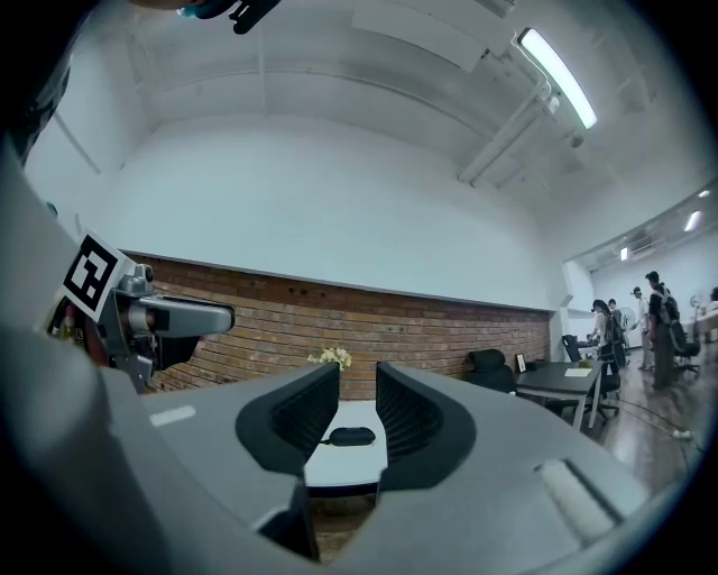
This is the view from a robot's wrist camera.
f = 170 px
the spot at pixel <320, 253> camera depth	94.0 cm
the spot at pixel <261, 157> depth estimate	101.3 cm
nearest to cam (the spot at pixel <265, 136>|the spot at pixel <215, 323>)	the spot at pixel <215, 323>
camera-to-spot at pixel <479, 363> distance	103.0 cm
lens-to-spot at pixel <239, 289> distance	91.1 cm
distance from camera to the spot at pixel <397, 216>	115.8 cm
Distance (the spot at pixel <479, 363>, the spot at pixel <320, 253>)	135.2 cm
